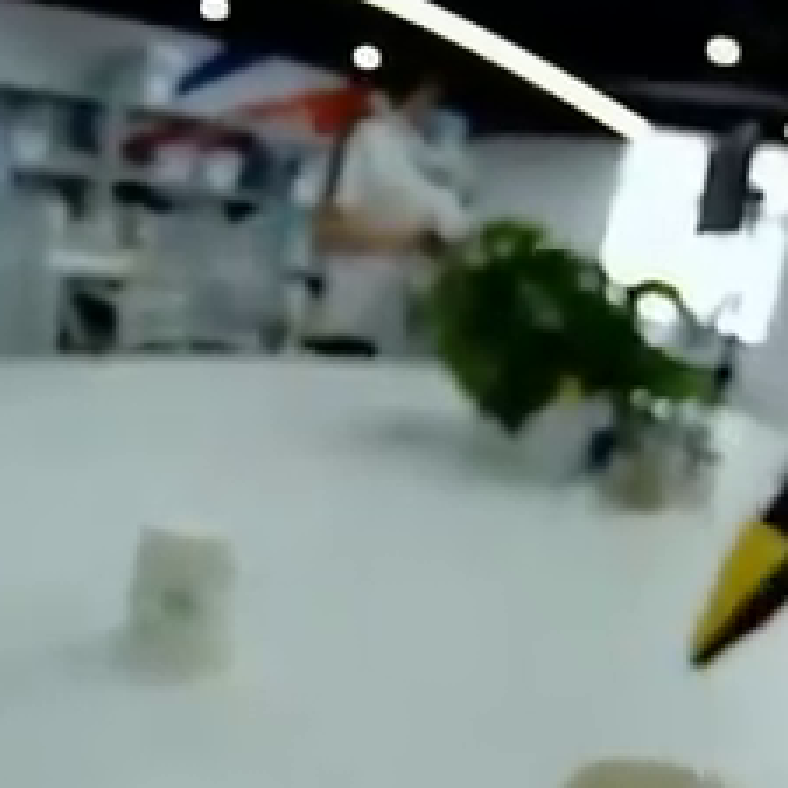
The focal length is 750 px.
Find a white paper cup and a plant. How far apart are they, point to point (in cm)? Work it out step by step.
White paper cup: pixel (183, 569), depth ≈ 37.3 cm
Plant: pixel (534, 323), depth ≈ 79.9 cm
Difference across the image ≈ 34.9 cm
Depth difference = 79.9 − 37.3 = 42.6 cm
Total distance = √(difference across the image² + depth difference²) = √(34.9² + 42.6²) = 55.1 cm
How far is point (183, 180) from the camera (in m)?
4.94
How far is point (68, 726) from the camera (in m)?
0.33
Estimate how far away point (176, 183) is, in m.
4.88
